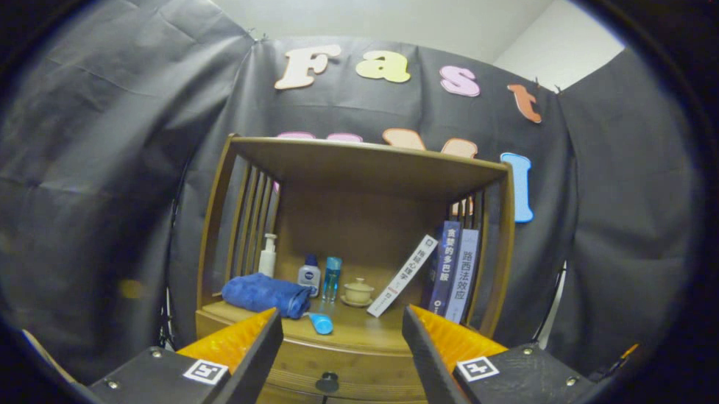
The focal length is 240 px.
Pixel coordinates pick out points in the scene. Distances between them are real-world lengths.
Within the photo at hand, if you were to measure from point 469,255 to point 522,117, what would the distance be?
3.084 feet

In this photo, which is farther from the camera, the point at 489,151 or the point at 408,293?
the point at 489,151

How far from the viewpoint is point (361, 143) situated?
0.42 m

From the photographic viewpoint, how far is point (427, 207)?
724 millimetres

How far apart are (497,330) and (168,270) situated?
122.0 centimetres

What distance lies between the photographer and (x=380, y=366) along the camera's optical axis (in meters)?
0.30

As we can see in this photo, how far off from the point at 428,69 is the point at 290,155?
0.92 meters

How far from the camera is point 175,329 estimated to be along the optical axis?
0.59m

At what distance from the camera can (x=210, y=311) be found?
342 millimetres

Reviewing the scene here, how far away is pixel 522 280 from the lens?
69.9cm

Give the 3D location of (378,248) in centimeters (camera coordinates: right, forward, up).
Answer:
(5.8, 70.0, -15.7)

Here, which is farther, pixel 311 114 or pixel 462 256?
pixel 311 114

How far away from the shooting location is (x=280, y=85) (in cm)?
93.9

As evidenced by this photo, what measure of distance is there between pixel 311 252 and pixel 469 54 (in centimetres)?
157.6

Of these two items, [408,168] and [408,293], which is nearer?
[408,168]

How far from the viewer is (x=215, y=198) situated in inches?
15.52

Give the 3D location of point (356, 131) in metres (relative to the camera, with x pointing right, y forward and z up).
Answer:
(-0.008, 0.847, 0.297)
